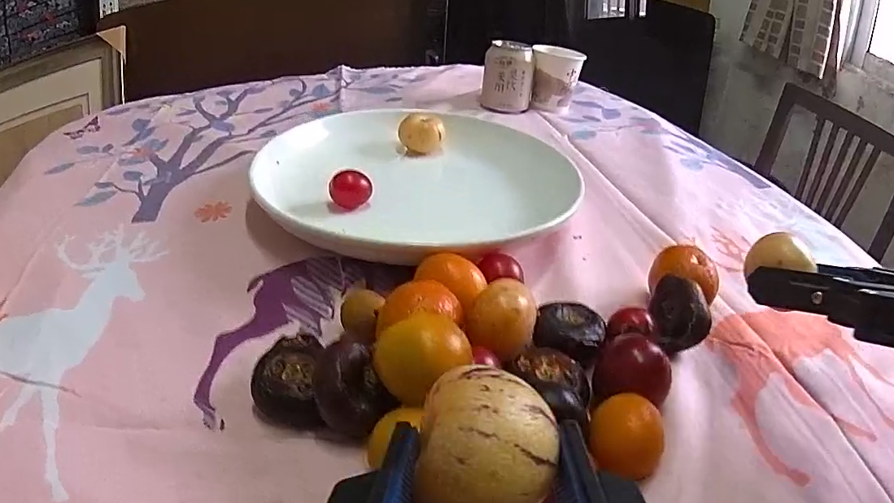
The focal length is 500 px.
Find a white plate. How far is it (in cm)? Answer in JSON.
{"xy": [493, 187], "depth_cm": 41.3}
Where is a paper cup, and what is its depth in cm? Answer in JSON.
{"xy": [556, 73], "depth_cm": 60.0}
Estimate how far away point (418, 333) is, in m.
0.192
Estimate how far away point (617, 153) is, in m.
0.524
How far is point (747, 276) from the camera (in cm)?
22.1
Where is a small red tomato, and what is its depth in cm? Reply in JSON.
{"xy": [634, 363], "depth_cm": 22.2}
